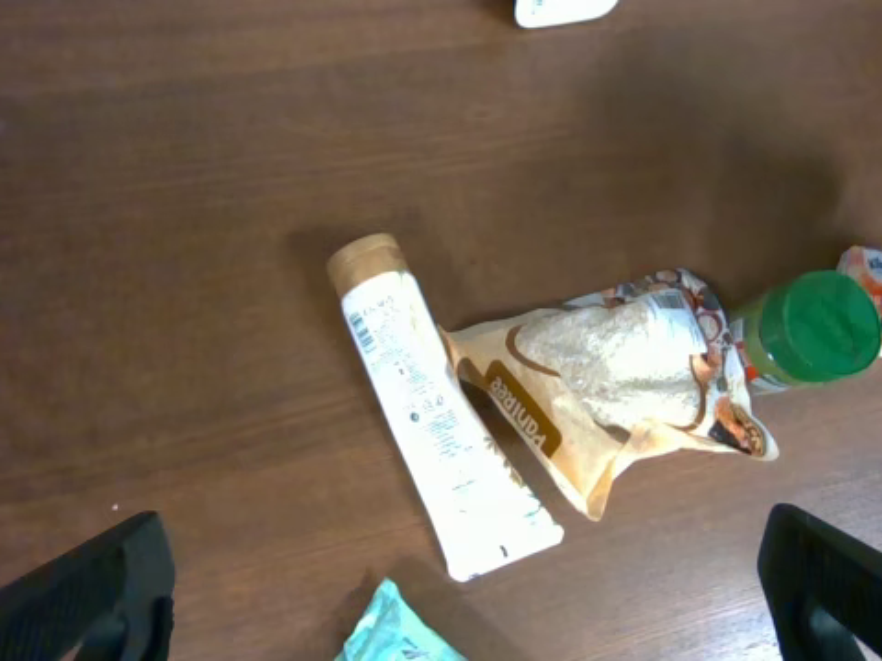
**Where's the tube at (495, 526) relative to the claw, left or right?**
right

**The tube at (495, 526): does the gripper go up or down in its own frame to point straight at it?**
down

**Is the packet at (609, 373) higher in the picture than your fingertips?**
yes

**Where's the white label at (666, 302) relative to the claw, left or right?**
right

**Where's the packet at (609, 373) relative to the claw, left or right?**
right

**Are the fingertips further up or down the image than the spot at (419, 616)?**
up

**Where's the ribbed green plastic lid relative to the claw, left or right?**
right

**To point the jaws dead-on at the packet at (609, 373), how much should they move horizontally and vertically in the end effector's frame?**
right 9.0 centimeters, down 12.2 centimeters

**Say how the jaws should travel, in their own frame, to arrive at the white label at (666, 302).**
right 13.3 centimeters, down 8.8 centimeters, forward 30.2 centimeters

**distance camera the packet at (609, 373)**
38.5 centimeters

